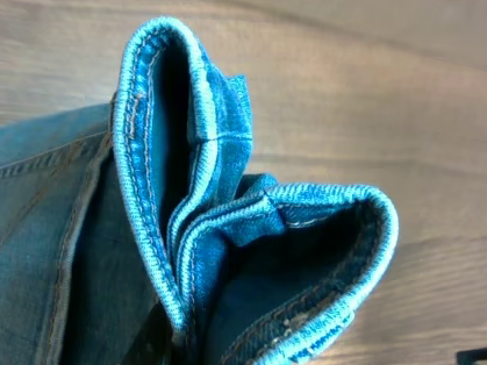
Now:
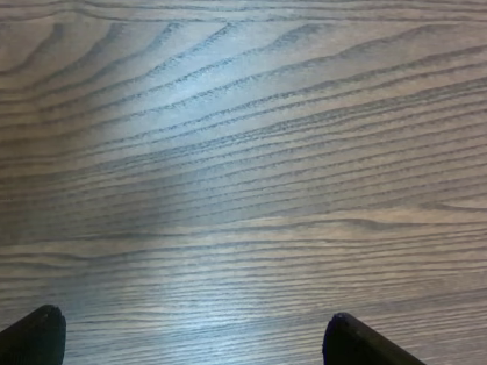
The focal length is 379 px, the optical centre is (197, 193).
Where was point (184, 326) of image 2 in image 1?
out of view
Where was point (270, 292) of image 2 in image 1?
out of view
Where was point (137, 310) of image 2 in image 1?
out of view
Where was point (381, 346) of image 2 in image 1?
on the gripper
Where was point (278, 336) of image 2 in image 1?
out of view
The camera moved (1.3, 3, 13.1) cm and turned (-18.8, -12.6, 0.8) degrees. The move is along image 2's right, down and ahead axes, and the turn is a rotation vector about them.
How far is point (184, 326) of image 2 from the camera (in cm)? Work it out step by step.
Same point in image 1: out of view, so can't triangulate
Depth ≈ 25.2 cm
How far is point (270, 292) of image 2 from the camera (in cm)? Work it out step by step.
Same point in image 1: out of view, so can't triangulate
Depth ≈ 25.9 cm
